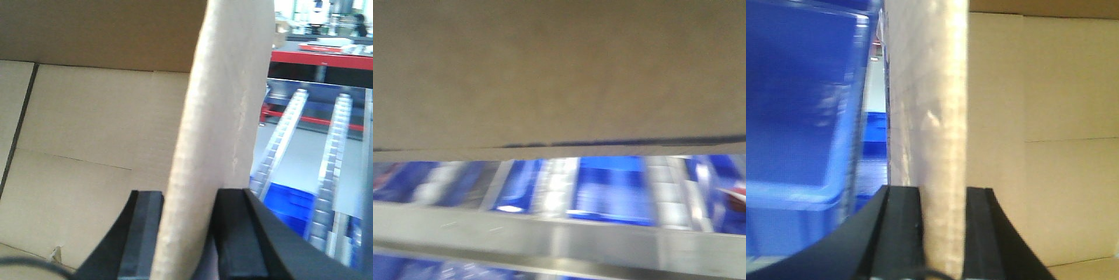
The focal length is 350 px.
the box at <927, 85> distance from viewpoint: 0.100 meters
range to pixel <994, 87>: 0.336 meters
pixel <978, 99> distance to camera: 0.332 meters
pixel <1111, 211> depth: 0.371 meters
true distance the box at <927, 85> to pixel <1111, 211>: 0.342 meters
